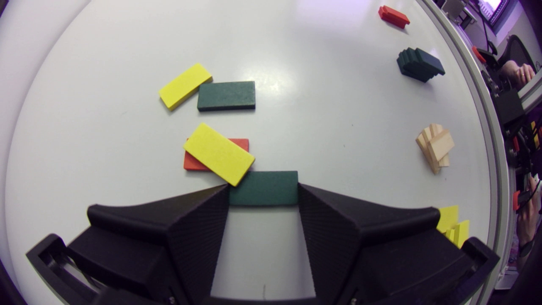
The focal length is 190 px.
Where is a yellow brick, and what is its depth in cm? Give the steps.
Pixel: (226, 159)
Edge pixels: (208, 167), (228, 139)
Size in pixels = sqrt((228 - 208)**2 + (167 - 139)**2) = 34 px
Physical size ~ 2.0 cm
Depth = focal length * physical size / size in pixels = 190 * 2.0 / 34 = 11.2 cm
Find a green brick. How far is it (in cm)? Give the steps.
Pixel: (266, 187)
Edge pixels: (263, 171), (263, 205)
Size in pixels = 205 - 171 = 34 px
Physical size ~ 2.3 cm
Depth = focal length * physical size / size in pixels = 190 * 2.3 / 34 = 12.9 cm
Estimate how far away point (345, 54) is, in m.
0.159
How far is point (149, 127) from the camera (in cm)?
12.9
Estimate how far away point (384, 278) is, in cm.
3.5
